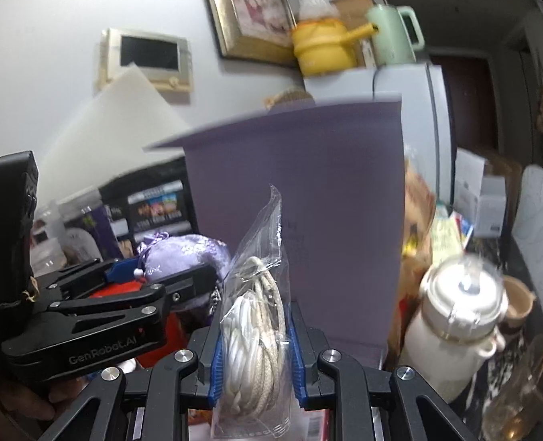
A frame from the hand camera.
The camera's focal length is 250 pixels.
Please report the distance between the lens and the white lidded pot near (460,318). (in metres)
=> Maybe 0.135 m.
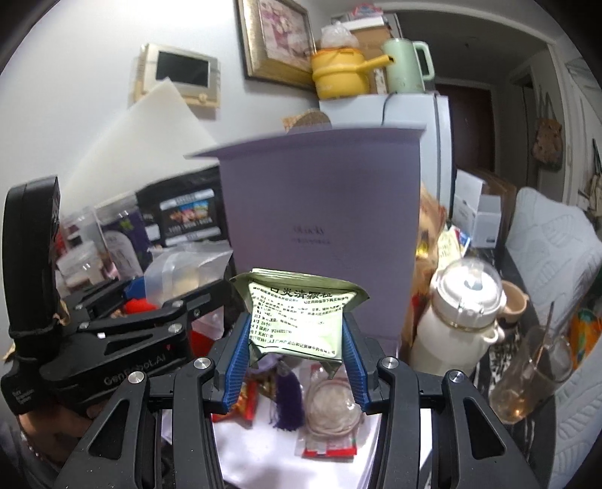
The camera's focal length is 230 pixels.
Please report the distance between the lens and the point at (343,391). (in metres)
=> Maybe 0.237 m.
